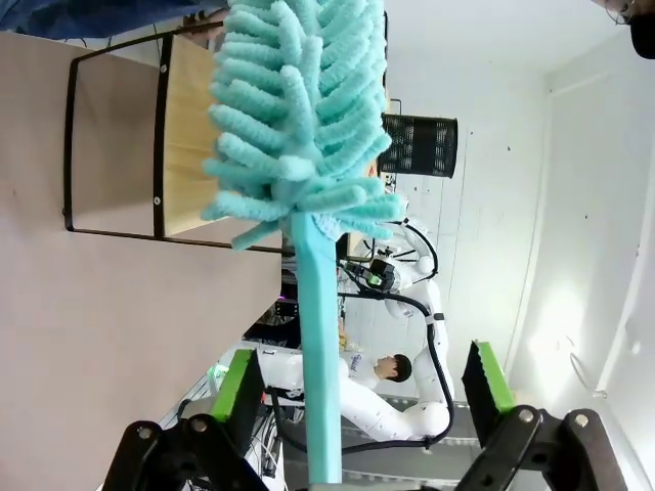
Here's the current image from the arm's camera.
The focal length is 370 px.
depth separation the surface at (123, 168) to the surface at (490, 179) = 2.885 m.
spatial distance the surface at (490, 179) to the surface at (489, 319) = 1.489 m.
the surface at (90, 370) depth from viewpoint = 0.417 m.
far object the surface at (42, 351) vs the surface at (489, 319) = The surface at (489, 319).
